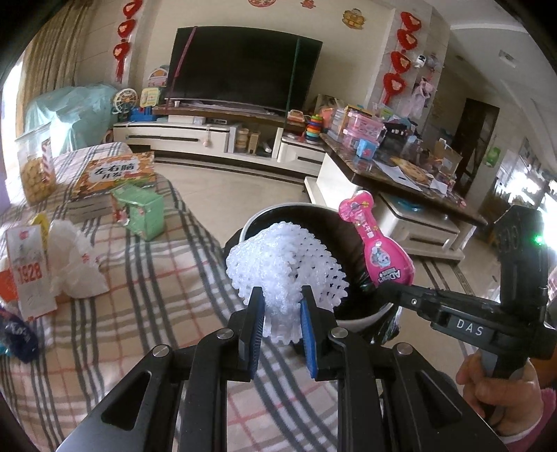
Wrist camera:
I'm trying to figure out if the surface at (153, 196) or the surface at (225, 135) is closer to the camera. Which? Answer in a sentence.
Looking at the surface at (153, 196) and the surface at (225, 135), the camera sits closer to the surface at (153, 196).
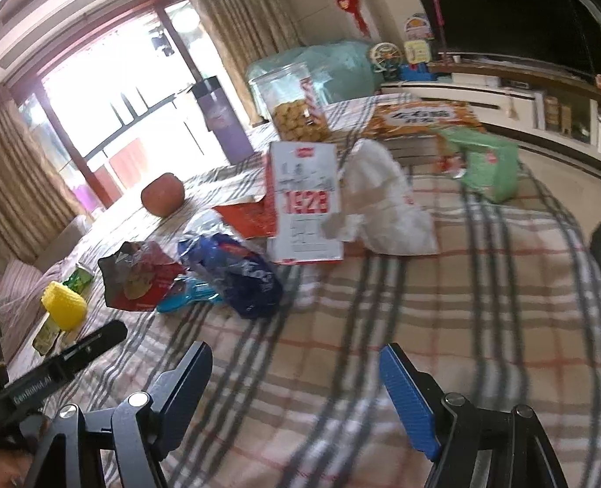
I'm trying to figure out if the surface at (318, 367) or the surface at (179, 134) is closer to the camera. Which? Answer in a sentence.
Looking at the surface at (318, 367) and the surface at (179, 134), the camera sits closer to the surface at (318, 367).
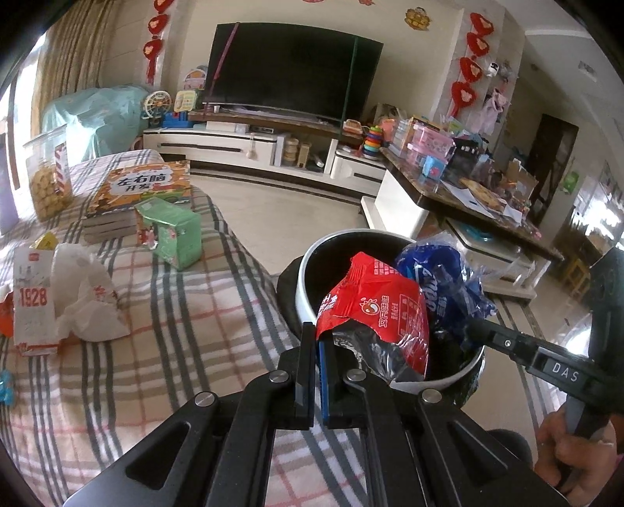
I'm trying to figure out if the surface at (416, 128) or the surface at (334, 420) is closer to the camera. Which? Answer in a sentence.
Looking at the surface at (416, 128) and the surface at (334, 420), the camera sits closer to the surface at (334, 420).
